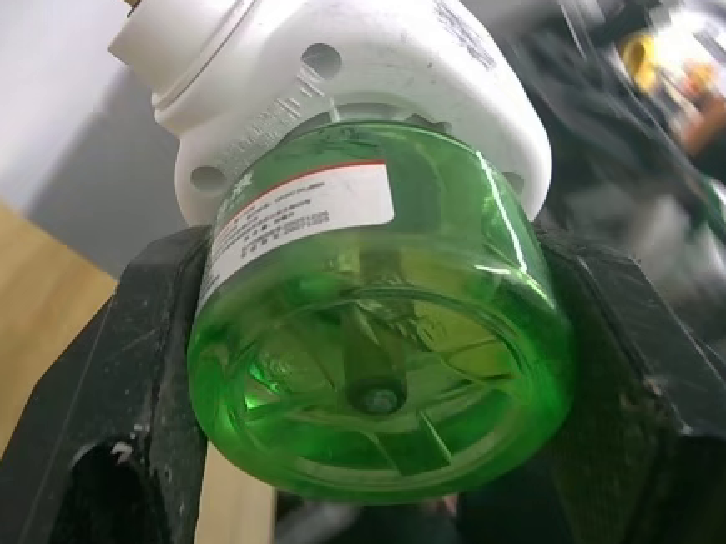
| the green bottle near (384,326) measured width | 3.8 centimeters |
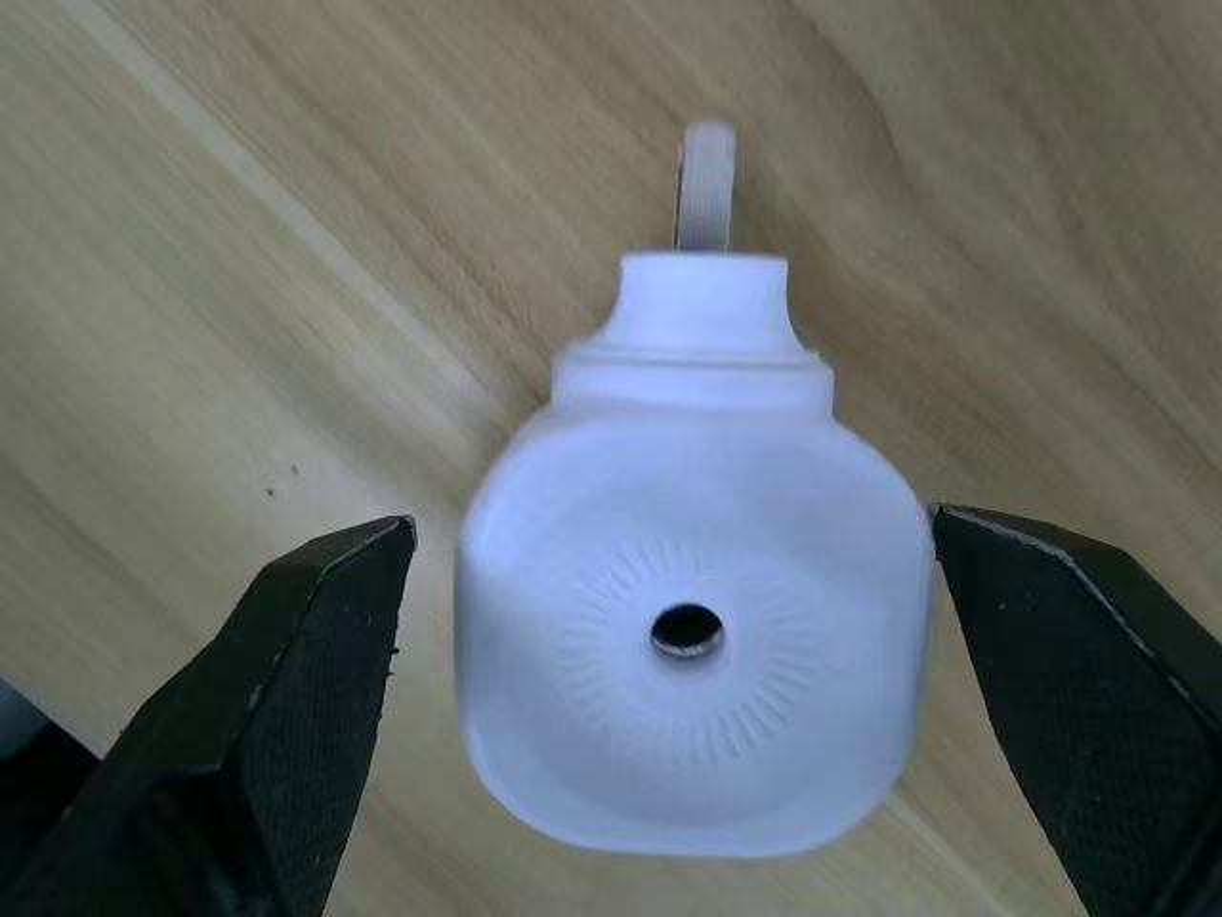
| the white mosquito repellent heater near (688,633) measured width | 5.0 centimeters |
